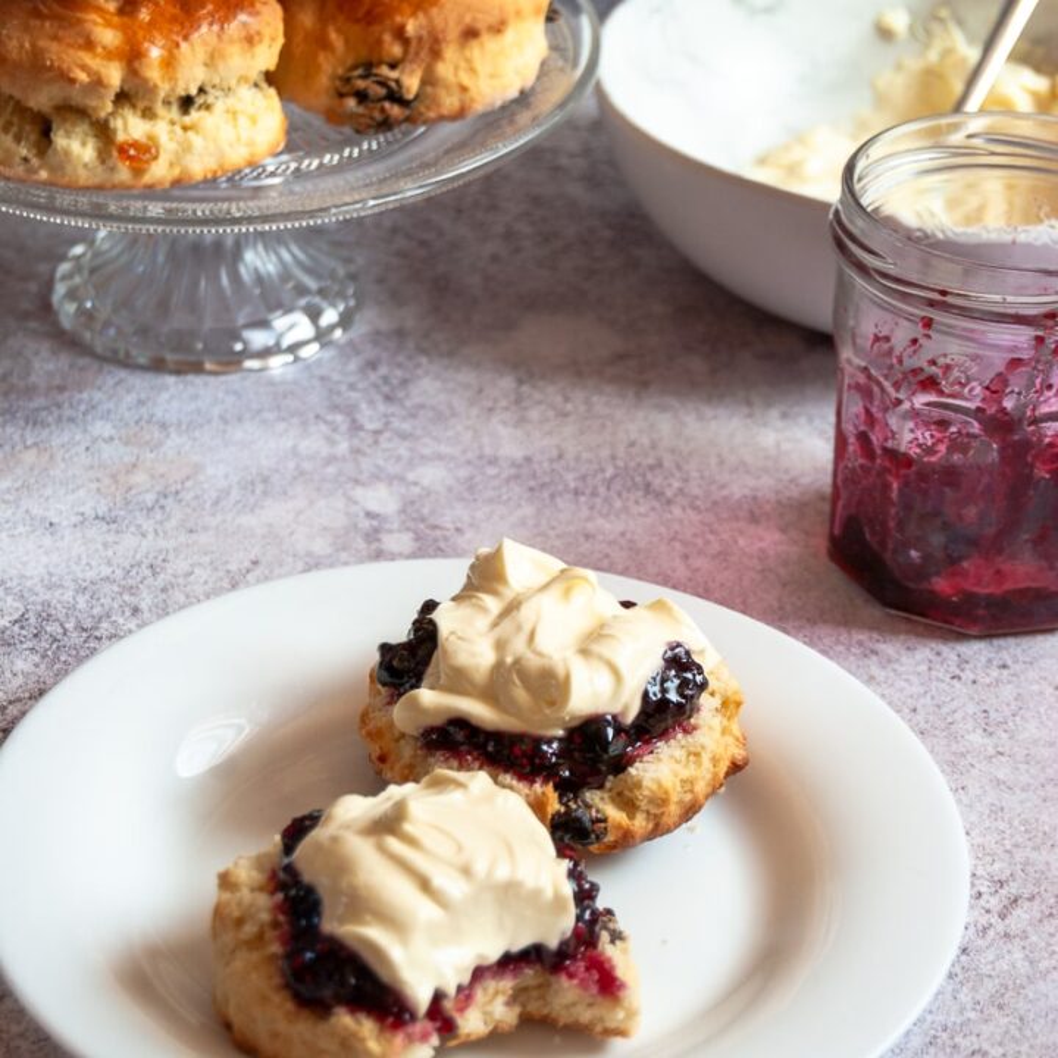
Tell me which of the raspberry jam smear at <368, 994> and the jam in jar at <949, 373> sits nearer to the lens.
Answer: I'd say the raspberry jam smear.
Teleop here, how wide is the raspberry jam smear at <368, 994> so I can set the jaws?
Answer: roughly 0.054 meters
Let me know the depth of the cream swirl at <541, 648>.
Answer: It's 0.501 meters away.
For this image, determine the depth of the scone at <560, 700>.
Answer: The depth is 0.495 meters.
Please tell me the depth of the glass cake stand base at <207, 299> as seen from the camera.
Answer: I'd say 0.693 meters.
